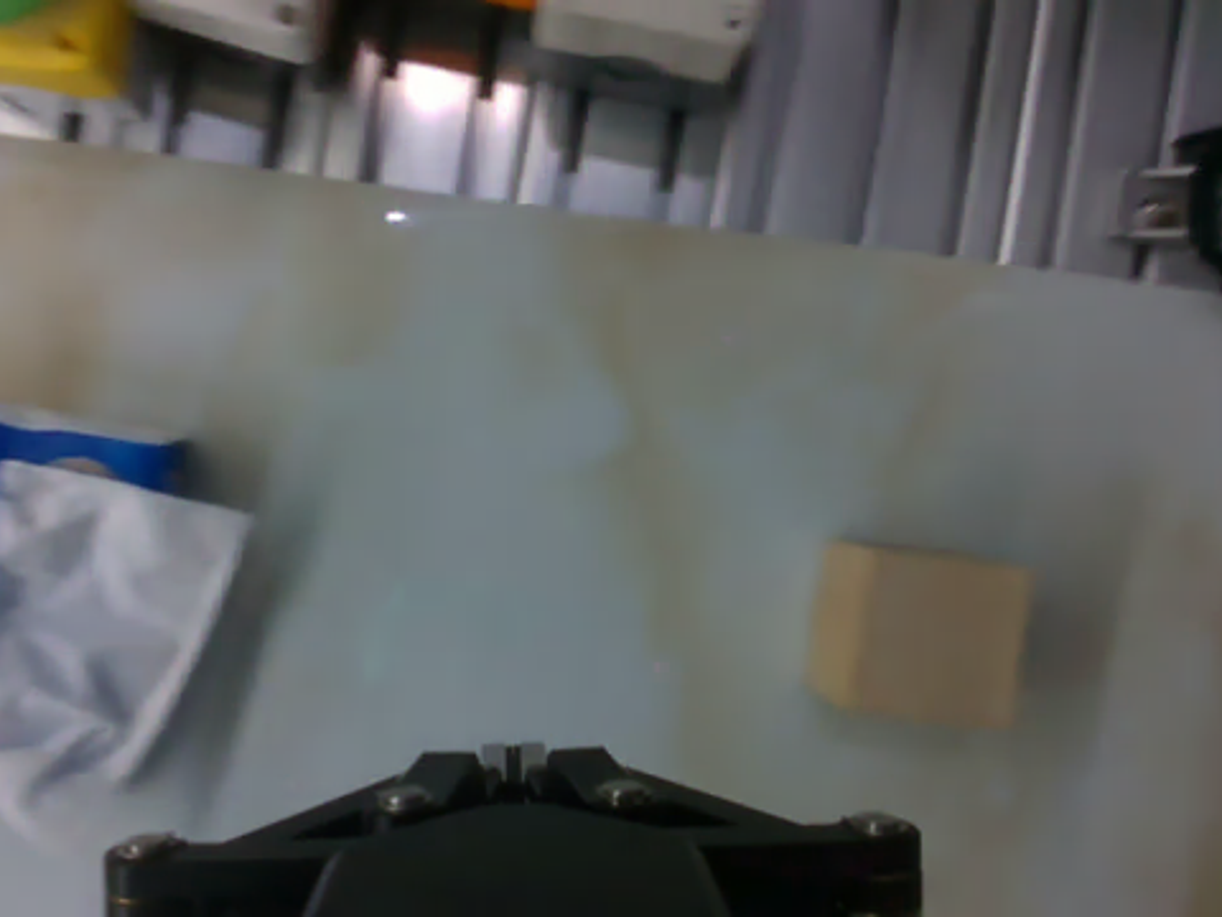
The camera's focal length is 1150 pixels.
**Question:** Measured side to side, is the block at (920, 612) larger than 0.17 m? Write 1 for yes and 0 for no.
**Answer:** 0

